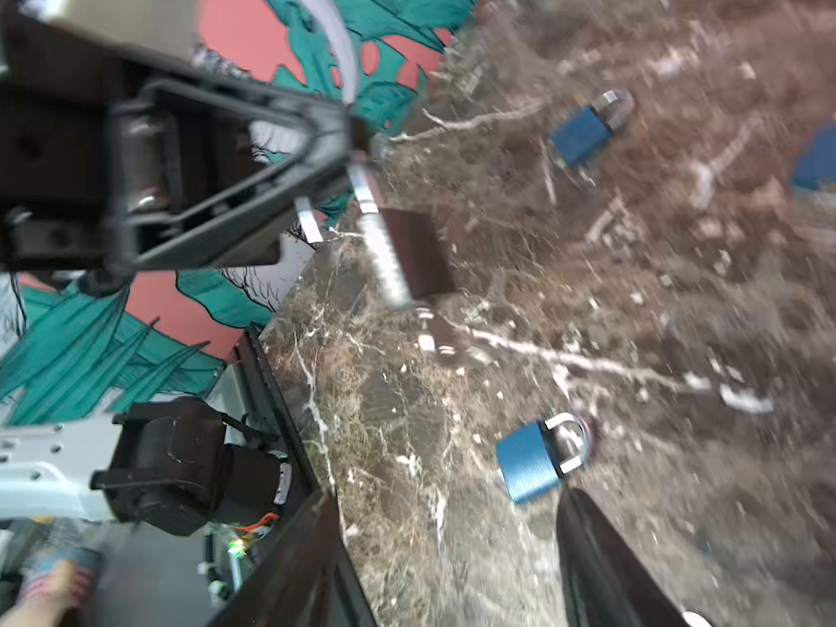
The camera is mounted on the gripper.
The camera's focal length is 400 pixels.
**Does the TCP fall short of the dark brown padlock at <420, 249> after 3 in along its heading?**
No

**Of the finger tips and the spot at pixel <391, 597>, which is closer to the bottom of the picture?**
The spot at pixel <391, 597>

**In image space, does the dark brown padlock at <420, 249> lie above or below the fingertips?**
Above

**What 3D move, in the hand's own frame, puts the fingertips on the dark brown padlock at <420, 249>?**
0.2 in left / 1.5 in up / 2.1 in forward

